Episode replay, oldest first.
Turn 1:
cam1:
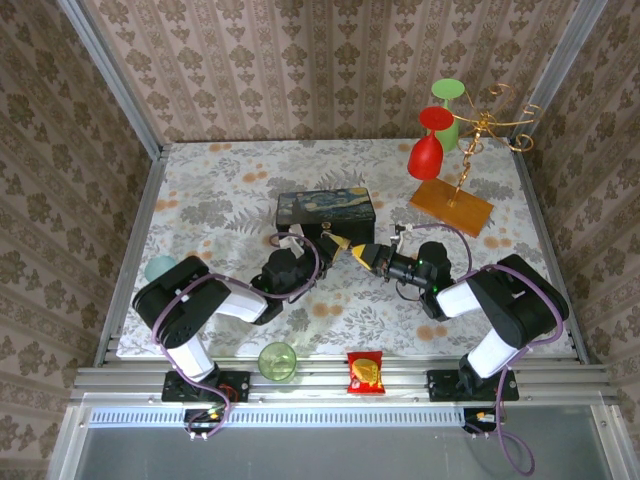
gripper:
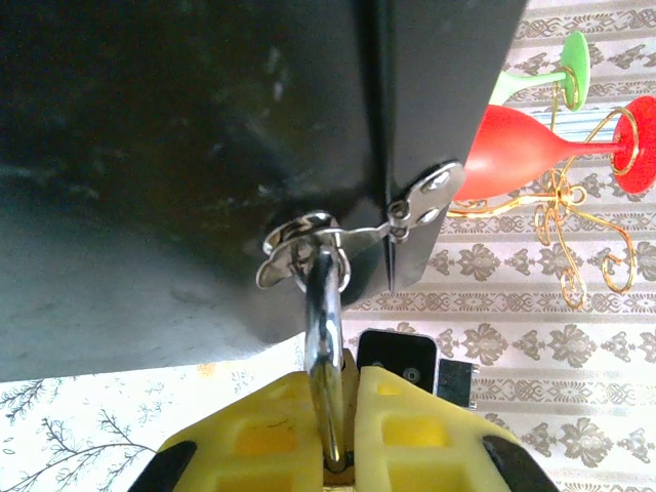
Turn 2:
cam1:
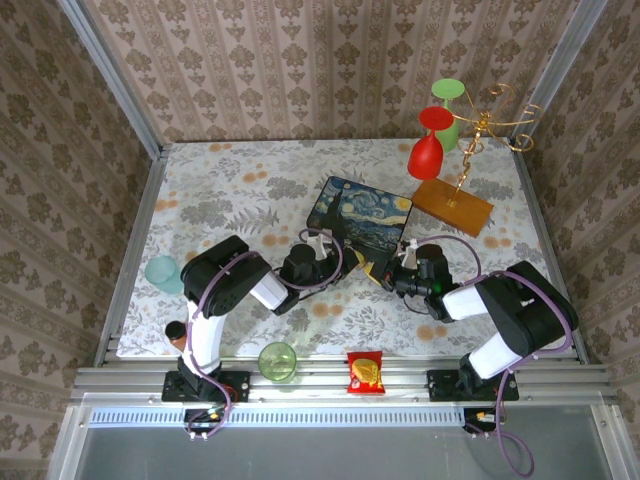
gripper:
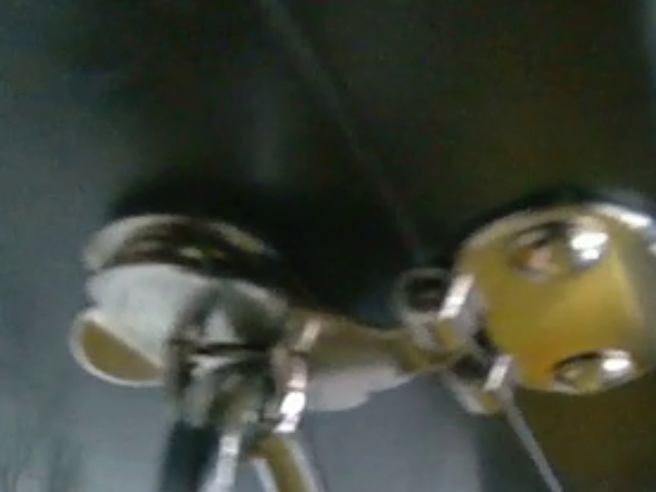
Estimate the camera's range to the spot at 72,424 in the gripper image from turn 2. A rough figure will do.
Depth: 0.09 meters.
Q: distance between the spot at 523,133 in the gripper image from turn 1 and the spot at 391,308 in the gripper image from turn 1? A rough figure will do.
I get 0.44 meters.
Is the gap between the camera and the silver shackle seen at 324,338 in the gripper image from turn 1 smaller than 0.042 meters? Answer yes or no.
no
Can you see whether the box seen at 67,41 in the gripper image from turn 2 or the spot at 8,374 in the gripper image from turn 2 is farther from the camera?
The more distant is the spot at 8,374 in the gripper image from turn 2.
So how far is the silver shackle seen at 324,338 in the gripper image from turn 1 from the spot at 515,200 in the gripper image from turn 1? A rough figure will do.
Best guess: 0.41 meters.
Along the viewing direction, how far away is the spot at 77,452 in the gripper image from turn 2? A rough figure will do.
The spot at 77,452 in the gripper image from turn 2 sits about 0.10 meters away.
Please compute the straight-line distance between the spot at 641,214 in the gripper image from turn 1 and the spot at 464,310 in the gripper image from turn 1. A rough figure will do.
My estimate is 0.35 meters.
